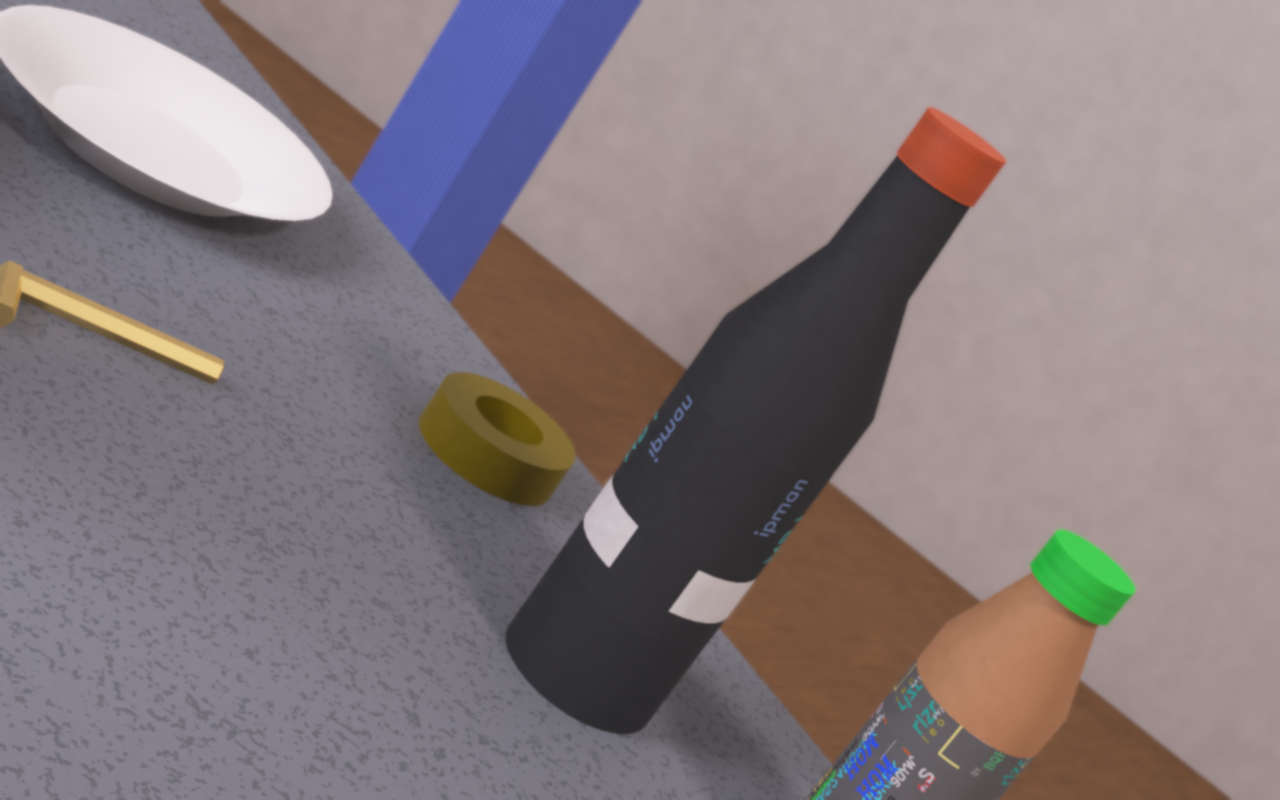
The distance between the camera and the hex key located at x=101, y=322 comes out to 671 millimeters.
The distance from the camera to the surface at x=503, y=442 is 748 millimeters.
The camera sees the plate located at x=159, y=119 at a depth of 866 millimeters.
